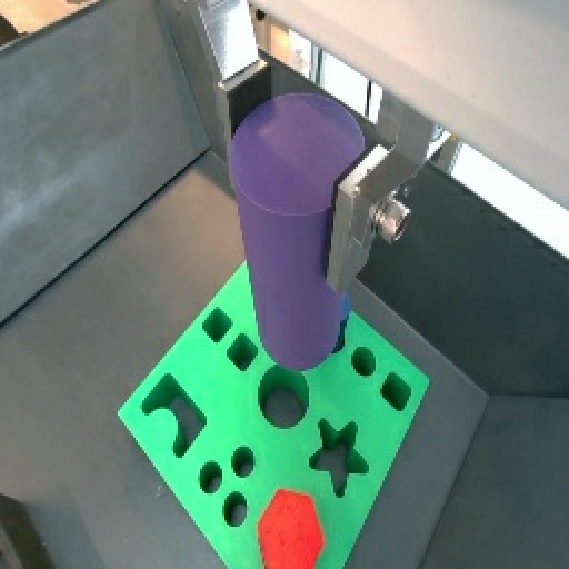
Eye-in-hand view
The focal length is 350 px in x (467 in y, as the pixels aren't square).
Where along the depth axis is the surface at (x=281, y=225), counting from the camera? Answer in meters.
0.117
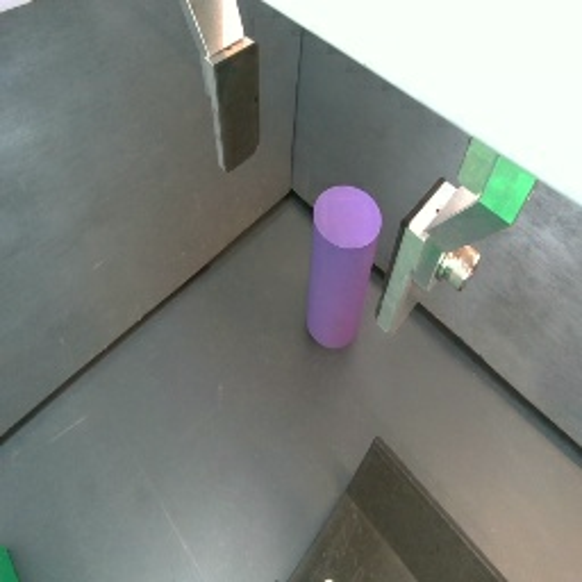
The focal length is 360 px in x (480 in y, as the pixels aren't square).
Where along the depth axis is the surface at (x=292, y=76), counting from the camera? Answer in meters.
0.405
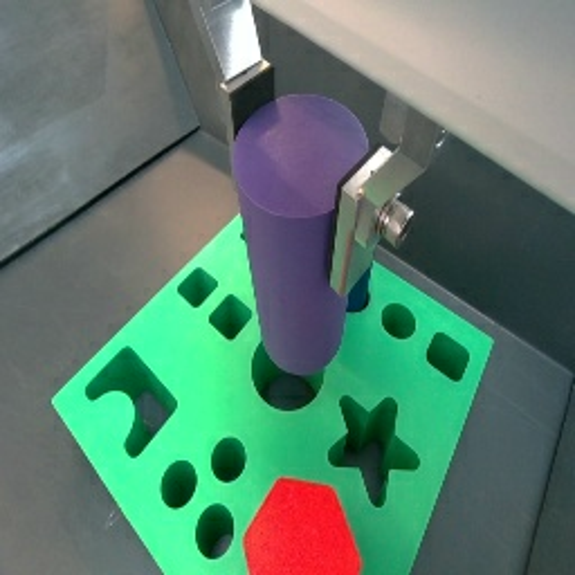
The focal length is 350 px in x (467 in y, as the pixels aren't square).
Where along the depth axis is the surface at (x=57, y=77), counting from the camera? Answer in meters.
0.421
